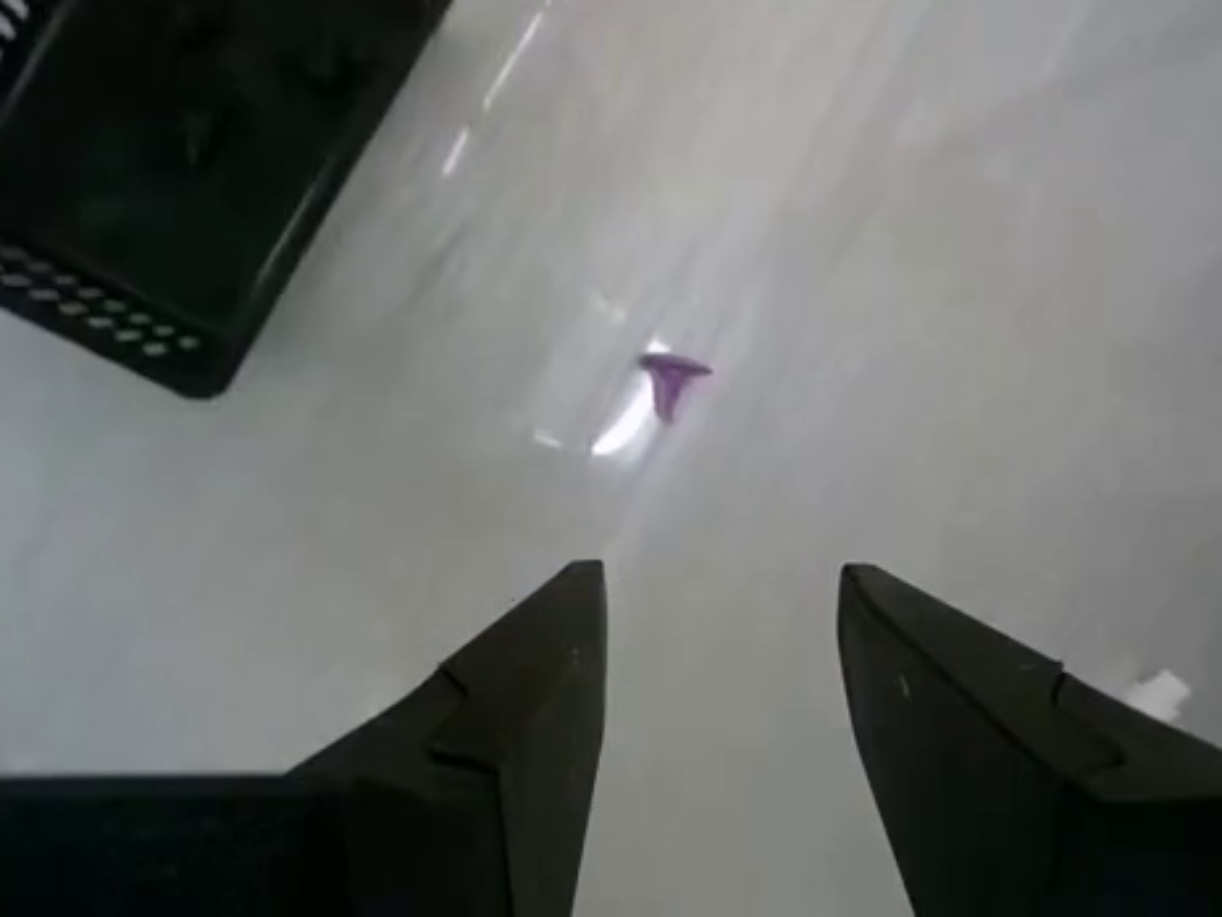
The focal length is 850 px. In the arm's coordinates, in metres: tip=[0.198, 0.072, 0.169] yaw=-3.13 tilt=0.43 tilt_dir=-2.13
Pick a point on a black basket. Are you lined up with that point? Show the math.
Black basket: pixel (90, 130)
Spot straight below the gripper: (554, 514)
Error right in the picture ≈ -0.134 m
Error up in the picture ≈ 0.113 m
Picture right, in the arm's axes = (cos(yaw), sin(yaw)) = (cos(-3.13), sin(-3.13)) = (-1.000, -0.012)
Picture up, in the arm's axes = (-sin(yaw), cos(yaw)) = (0.012, -1.000)
Move = error right * picture right + error up * picture up = -0.134 * (-1.000, -0.012) + 0.113 * (0.012, -1.000) = (0.135, -0.111) m
New position = tip + move = (0.198, 0.072) + (0.135, -0.111) = (0.333, -0.039) m
Length of the move = sqrt(0.135^2 + (-0.111)^2) = 0.175 m
Lined up (within 0.02 m)? 0.175 >= 0.02, so no
